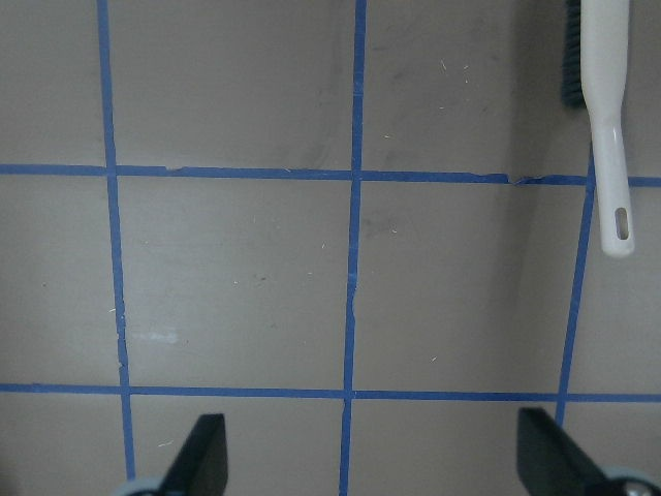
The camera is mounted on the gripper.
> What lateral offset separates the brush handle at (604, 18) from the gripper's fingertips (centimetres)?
Probably 21.5 centimetres right.
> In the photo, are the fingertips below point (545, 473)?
No.
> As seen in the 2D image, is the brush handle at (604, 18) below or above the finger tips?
The brush handle at (604, 18) appears above the finger tips in the 2D image.
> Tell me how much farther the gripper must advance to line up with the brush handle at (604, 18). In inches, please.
Looks like 10.6 inches.
